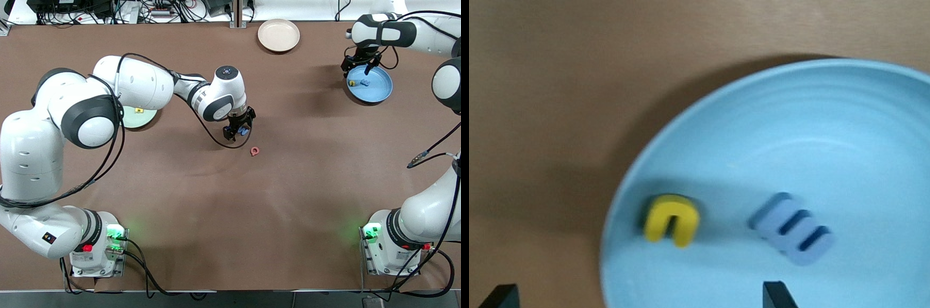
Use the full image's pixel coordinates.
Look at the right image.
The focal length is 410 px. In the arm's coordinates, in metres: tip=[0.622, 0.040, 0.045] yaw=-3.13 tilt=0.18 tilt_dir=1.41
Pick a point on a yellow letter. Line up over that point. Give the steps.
Yellow letter: pixel (672, 204)
Going straight down, the gripper lands at: (648, 240)
Error right in the image: about 0.011 m
Error up in the image: about 0.019 m
Image right, in the arm's axes = (cos(yaw), sin(yaw)) = (cos(-3.13), sin(-3.13)) = (-1.000, -0.012)
Image up, in the arm's axes = (-sin(yaw), cos(yaw)) = (0.012, -1.000)
Move = error right * image right + error up * image up = 0.011 * (-1.000, -0.012) + 0.019 * (0.012, -1.000) = (-0.011, -0.019) m
New position = tip + move = (0.622, 0.040) + (-0.011, -0.019) = (0.611, 0.021) m
Length of the move = sqrt((-0.011)^2 + (-0.019)^2) = 0.022 m
Lined up to begin with (within 0.02 m)? 0.022 >= 0.02, so no
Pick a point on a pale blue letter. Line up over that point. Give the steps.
Pale blue letter: pixel (793, 230)
Going straight down, the gripper lands at: (648, 240)
Error right in the image: about 0.070 m
Error up in the image: about 0.004 m
Image right, in the arm's axes = (cos(yaw), sin(yaw)) = (cos(-3.13), sin(-3.13)) = (-1.000, -0.012)
Image up, in the arm's axes = (-sin(yaw), cos(yaw)) = (0.012, -1.000)
Move = error right * image right + error up * image up = 0.070 * (-1.000, -0.012) + 0.004 * (0.012, -1.000) = (-0.070, -0.005) m
New position = tip + move = (0.622, 0.040) + (-0.070, -0.005) = (0.552, 0.035) m
Length of the move = sqrt((-0.070)^2 + (-0.005)^2) = 0.070 m
Lined up to begin with (within 0.02 m)? 0.070 >= 0.02, so no
